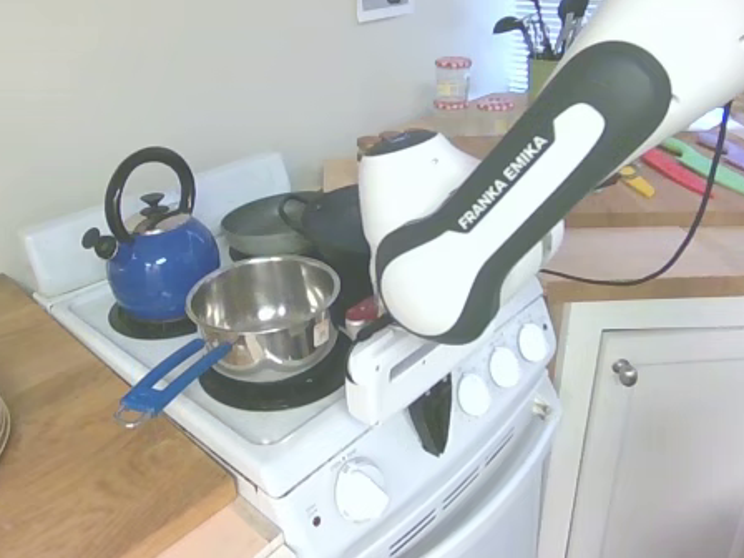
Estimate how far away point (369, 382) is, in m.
0.590
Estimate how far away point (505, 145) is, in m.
0.410
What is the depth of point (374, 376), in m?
0.591
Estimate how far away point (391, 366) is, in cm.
60.8
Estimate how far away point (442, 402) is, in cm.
67.9
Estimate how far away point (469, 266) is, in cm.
44.2
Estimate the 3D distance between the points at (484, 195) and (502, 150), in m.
0.031
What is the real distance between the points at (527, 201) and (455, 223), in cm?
5.1
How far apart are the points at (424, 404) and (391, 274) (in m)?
0.240
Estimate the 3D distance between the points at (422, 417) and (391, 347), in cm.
12.3
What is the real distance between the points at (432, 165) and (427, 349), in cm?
19.6
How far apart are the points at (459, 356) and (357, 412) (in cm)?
13.2
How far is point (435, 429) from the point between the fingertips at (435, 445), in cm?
3.6
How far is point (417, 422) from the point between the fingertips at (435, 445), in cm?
4.1
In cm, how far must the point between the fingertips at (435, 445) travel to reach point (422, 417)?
5.4
